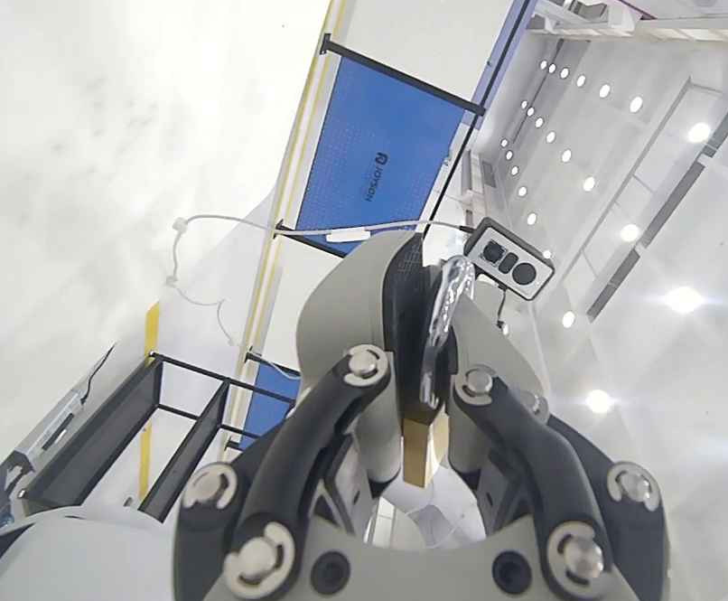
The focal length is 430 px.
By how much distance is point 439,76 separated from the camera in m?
2.673

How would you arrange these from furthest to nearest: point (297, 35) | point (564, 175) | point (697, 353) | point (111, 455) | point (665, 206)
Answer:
1. point (564, 175)
2. point (665, 206)
3. point (697, 353)
4. point (111, 455)
5. point (297, 35)

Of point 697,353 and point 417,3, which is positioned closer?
point 417,3

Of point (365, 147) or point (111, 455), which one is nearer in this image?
point (111, 455)

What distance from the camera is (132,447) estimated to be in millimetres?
2762

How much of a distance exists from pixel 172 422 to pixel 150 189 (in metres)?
3.378

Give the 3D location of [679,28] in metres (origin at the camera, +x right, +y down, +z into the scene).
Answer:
(5.916, -5.155, 6.895)

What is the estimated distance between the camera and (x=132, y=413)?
7.406ft

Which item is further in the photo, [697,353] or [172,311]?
[697,353]

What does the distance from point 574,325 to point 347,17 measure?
334.24 inches

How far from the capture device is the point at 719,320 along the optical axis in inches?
234.00

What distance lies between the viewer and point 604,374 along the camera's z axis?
8045mm

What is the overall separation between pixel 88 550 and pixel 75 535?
0.92 inches

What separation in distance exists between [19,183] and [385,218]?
323.7cm

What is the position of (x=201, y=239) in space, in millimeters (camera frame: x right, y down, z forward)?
(-188, -71, 531)

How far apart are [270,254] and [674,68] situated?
30.672ft

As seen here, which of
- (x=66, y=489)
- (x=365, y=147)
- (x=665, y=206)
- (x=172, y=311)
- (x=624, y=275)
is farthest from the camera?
(x=624, y=275)

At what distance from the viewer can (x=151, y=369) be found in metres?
2.341

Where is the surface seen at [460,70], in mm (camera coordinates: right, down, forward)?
(603, -1469, 2615)

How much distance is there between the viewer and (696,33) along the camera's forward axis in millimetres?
6700

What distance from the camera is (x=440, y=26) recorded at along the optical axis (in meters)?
2.500

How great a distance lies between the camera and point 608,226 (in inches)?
351.57

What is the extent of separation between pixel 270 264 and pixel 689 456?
6730 mm
